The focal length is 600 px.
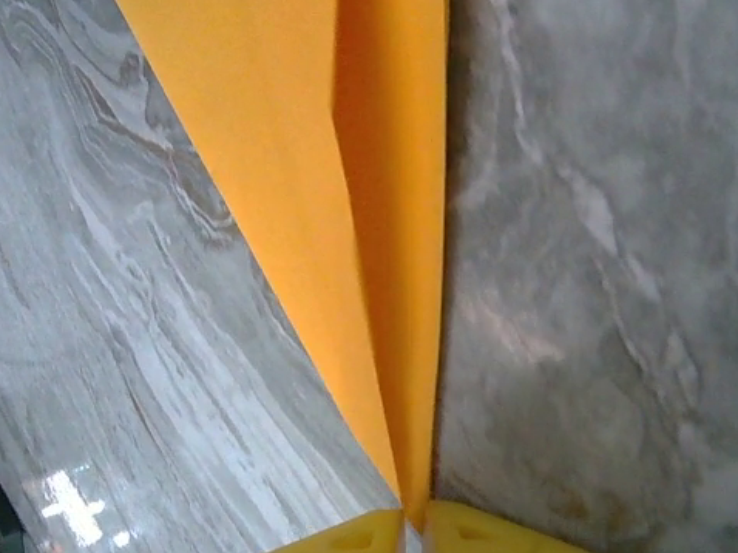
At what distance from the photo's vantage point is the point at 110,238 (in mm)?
157

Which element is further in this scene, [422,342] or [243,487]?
[243,487]

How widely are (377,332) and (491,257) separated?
23 mm

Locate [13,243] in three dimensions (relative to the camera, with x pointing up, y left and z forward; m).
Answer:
(0.011, 0.124, 0.219)

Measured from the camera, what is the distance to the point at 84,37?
142 mm

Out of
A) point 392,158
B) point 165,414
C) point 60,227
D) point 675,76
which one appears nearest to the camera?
point 675,76

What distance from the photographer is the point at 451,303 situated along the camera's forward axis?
8.0 centimetres

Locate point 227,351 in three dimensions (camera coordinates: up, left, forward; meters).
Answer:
(-0.016, 0.029, 0.127)

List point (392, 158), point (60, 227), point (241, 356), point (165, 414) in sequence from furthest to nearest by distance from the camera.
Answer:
point (60, 227), point (165, 414), point (241, 356), point (392, 158)

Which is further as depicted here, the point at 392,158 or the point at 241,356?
the point at 241,356

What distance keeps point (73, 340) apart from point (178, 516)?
6.9cm

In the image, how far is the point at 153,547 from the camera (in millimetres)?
188

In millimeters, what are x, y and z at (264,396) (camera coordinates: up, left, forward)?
(-24, 21, 120)

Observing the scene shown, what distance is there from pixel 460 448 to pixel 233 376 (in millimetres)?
60

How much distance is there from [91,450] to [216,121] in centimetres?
15.1

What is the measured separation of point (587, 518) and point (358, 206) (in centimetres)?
5.1

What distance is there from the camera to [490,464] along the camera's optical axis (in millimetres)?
81

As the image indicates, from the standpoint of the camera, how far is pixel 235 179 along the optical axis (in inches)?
4.24

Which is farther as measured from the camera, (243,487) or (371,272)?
(243,487)

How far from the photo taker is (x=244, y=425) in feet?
0.42

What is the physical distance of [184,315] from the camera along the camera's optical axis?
137mm

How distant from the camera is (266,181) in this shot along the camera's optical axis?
101 mm
